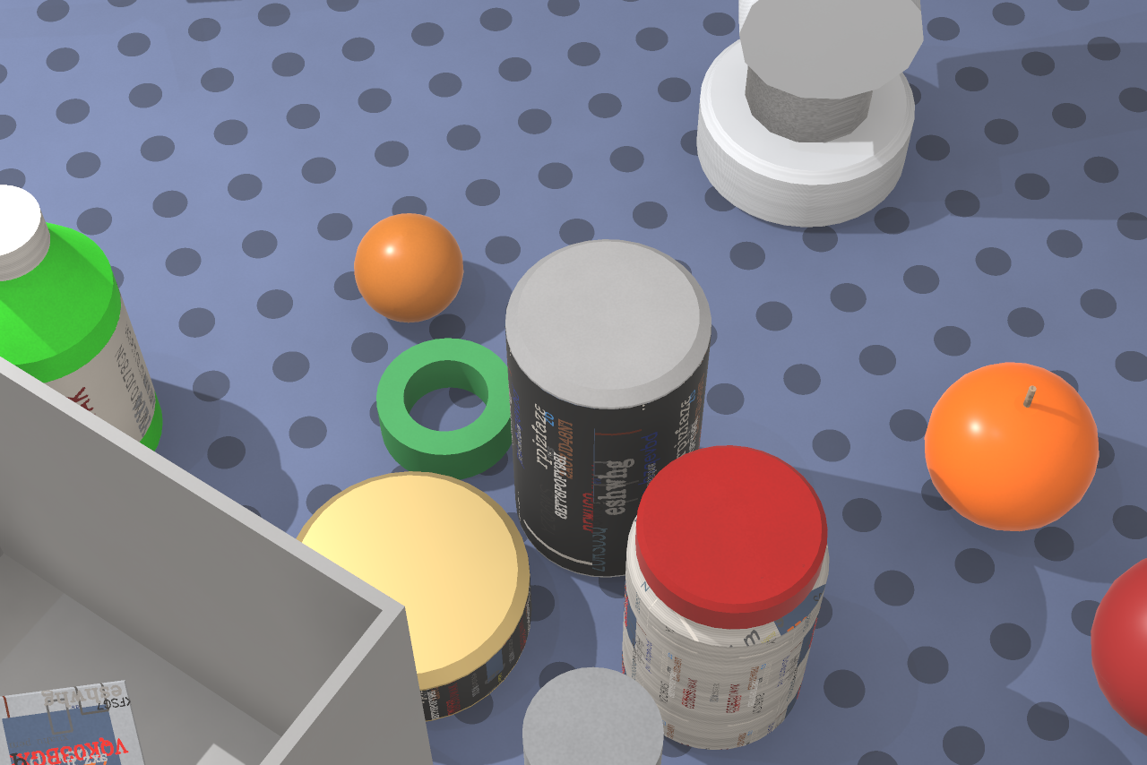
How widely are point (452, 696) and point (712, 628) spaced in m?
0.111

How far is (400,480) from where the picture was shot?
64.8 centimetres

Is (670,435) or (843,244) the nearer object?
(670,435)

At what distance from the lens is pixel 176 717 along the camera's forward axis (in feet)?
2.076

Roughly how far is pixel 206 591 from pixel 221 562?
0.114 ft

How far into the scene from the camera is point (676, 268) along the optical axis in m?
0.591

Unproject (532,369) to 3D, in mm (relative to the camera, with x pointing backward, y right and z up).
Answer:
(-572, -13, 4)

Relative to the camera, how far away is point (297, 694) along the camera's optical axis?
1.893ft

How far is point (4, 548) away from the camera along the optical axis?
0.662 metres

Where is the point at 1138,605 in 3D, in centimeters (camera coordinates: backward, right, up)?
(-59.9, 18.5, -7.3)

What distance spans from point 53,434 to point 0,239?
0.314ft

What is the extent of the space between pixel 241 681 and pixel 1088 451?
0.992 feet

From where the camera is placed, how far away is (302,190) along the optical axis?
2.514ft

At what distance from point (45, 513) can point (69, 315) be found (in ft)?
0.221

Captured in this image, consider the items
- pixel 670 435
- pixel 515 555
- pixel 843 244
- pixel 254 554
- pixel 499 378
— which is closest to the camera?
pixel 254 554

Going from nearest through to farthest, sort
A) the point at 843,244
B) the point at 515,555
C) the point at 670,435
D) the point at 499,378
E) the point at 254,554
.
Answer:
1. the point at 254,554
2. the point at 670,435
3. the point at 515,555
4. the point at 499,378
5. the point at 843,244

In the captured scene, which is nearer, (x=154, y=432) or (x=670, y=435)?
(x=670, y=435)

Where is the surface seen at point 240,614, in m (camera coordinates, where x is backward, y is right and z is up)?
(-0.548, -0.100, -0.069)

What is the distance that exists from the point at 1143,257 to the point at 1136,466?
101 mm

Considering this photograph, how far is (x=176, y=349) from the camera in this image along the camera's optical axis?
72.2 centimetres

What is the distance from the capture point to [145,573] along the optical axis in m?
0.577

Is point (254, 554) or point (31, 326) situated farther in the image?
point (31, 326)

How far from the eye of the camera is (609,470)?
0.598 meters
